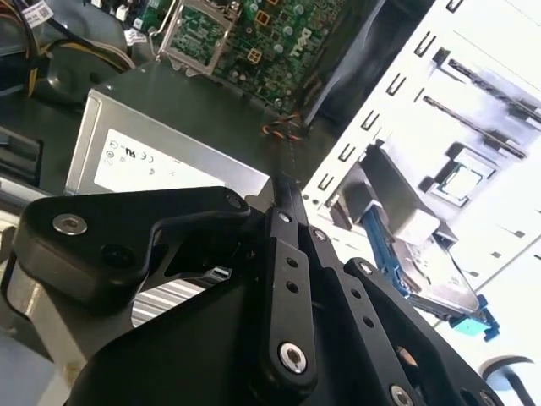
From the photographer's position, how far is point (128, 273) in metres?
0.07

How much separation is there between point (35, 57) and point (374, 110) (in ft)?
0.90

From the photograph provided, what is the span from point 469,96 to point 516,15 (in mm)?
75

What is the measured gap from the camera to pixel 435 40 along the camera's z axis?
16.3cm

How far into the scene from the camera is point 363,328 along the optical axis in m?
0.08

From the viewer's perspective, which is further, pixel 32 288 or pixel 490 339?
pixel 490 339

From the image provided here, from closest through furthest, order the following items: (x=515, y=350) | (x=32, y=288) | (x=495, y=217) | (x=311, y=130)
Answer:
(x=32, y=288), (x=311, y=130), (x=495, y=217), (x=515, y=350)

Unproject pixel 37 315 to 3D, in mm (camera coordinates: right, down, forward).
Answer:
(-48, 23, 68)

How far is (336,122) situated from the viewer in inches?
7.95

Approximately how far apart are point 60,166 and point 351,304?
0.26 metres

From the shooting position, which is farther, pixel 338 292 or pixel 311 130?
pixel 311 130

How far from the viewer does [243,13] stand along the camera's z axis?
295mm

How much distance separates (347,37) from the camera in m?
0.20

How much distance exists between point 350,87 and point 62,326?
0.587 feet

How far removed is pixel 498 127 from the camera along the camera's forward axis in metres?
0.35

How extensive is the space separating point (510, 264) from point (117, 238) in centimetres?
54.3

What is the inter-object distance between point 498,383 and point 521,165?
2205mm

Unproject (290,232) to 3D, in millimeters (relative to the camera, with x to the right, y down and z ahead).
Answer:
(7, 10, 110)

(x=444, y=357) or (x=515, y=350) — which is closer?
(x=444, y=357)

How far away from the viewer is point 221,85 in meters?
0.33

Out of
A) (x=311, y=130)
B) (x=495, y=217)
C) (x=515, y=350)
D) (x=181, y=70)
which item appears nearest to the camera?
(x=311, y=130)

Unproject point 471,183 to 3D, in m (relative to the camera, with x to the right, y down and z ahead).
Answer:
(0.228, -0.022, 0.376)

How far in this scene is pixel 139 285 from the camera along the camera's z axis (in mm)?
69
